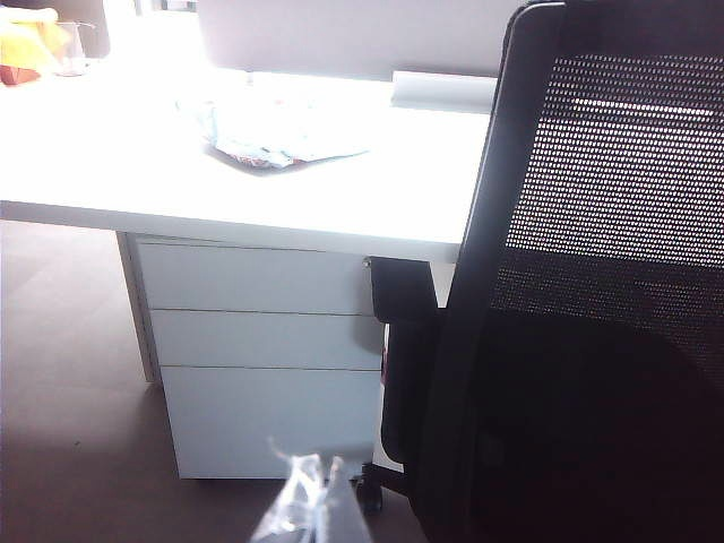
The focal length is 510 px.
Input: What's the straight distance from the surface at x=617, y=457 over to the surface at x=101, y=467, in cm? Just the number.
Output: 109.2
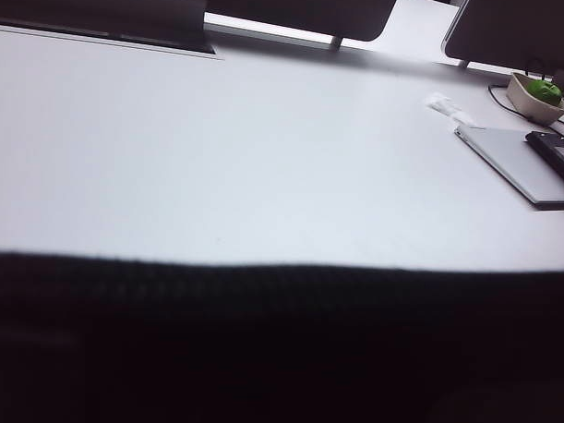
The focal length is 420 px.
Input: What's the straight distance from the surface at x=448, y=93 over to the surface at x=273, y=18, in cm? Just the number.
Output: 43.2
